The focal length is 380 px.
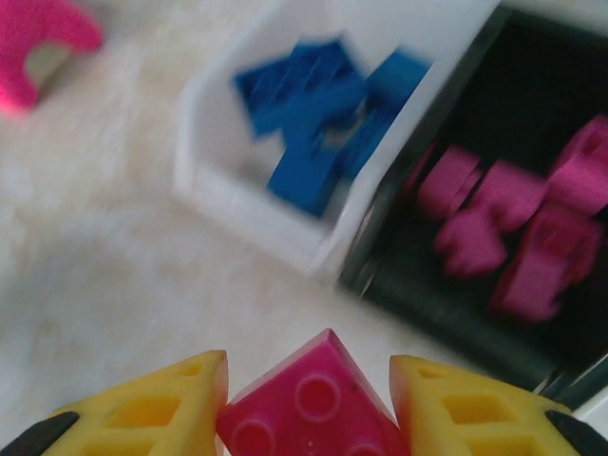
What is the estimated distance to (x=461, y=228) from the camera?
0.664 ft

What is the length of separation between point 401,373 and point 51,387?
0.237m

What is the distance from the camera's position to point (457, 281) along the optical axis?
220mm

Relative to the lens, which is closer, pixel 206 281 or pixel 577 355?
pixel 577 355

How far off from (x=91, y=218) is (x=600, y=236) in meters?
0.325

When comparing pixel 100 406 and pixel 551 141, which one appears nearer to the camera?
pixel 100 406

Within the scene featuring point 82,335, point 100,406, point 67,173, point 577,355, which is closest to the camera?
point 100,406

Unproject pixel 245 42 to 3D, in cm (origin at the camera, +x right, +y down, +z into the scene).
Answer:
(-3.4, -11.1, 21.7)

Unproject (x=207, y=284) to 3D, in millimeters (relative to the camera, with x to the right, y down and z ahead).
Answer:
(-63, 34, 243)

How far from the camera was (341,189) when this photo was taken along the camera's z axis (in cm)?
25.4

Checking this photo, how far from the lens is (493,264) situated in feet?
0.638

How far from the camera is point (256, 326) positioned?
229 millimetres

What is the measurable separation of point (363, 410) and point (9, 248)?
0.978 ft

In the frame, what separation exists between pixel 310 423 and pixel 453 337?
123mm

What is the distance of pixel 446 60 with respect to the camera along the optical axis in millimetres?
194

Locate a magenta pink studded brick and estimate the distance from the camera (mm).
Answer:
(319, 399), 82 mm

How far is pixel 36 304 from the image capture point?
0.251 metres

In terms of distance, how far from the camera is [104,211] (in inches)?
10.79
